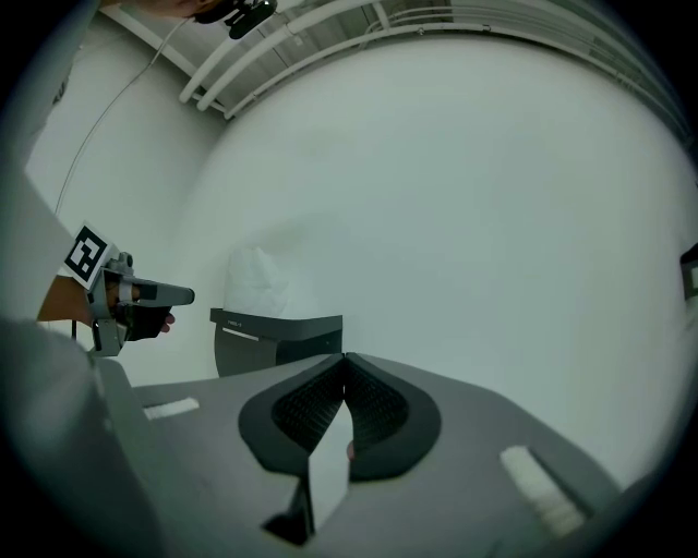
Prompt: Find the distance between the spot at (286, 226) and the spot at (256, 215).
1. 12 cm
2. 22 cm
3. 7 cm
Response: 1

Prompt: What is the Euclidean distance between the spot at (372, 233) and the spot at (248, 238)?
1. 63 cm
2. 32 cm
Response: 2

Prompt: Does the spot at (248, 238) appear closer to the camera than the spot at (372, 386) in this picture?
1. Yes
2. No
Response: 2

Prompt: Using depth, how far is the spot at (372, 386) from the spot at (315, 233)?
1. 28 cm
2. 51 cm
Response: 1

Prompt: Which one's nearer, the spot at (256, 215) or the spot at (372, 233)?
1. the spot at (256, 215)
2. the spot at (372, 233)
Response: 2

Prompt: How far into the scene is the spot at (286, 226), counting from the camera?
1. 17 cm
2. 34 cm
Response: 2

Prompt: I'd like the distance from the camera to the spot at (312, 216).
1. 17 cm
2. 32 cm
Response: 2

